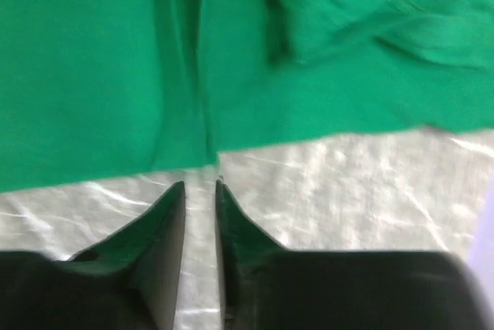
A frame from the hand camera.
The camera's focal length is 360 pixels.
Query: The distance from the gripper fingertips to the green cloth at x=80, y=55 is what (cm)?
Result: 8.0 cm
